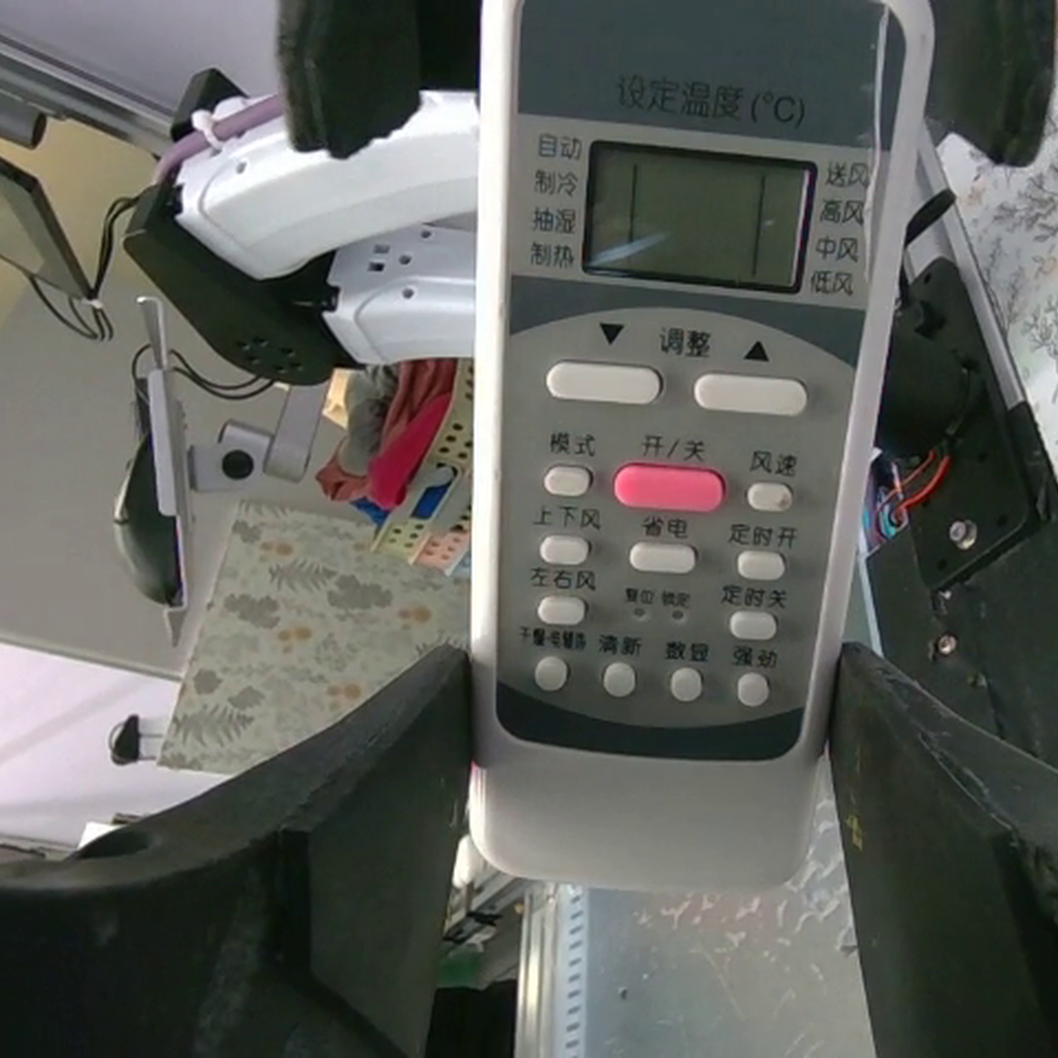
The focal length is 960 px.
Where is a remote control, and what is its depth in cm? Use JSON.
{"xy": [697, 122], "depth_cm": 11.1}
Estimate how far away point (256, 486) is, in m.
0.735
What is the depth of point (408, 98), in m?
0.156
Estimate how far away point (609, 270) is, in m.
0.117
